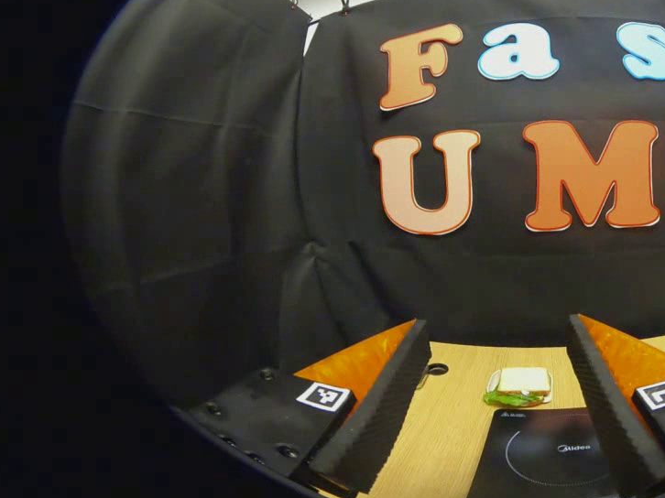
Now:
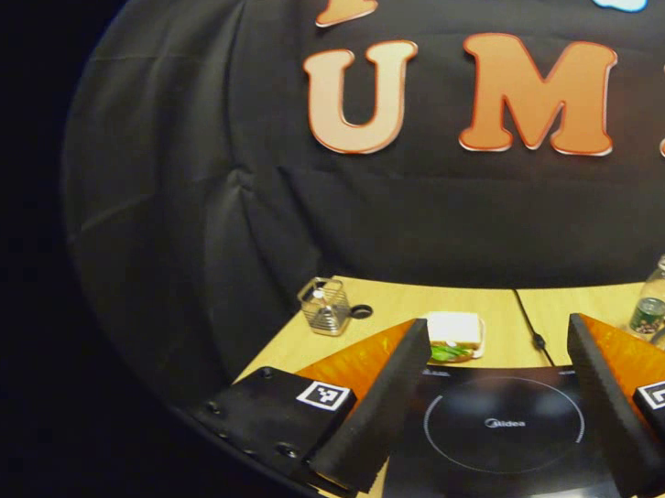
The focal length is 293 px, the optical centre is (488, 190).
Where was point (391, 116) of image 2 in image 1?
[461, 202]
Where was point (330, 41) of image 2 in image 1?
[395, 126]
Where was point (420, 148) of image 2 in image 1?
[490, 230]
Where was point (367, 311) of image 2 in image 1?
[443, 369]
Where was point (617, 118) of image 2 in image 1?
[663, 189]
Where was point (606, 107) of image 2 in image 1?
[652, 180]
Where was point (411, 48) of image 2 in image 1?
[475, 137]
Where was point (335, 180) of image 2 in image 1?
[409, 257]
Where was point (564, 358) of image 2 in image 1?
hidden
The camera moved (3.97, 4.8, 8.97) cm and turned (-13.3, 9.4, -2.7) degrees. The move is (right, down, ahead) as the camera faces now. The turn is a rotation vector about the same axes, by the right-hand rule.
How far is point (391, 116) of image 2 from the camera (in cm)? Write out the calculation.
Same point in image 1: (461, 202)
Lens distortion: too large to triangulate
Depth by eye ≈ 66.3 cm
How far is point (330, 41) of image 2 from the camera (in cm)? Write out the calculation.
Same point in image 1: (395, 126)
Lens distortion: too large to triangulate
Depth by eye ≈ 61.2 cm
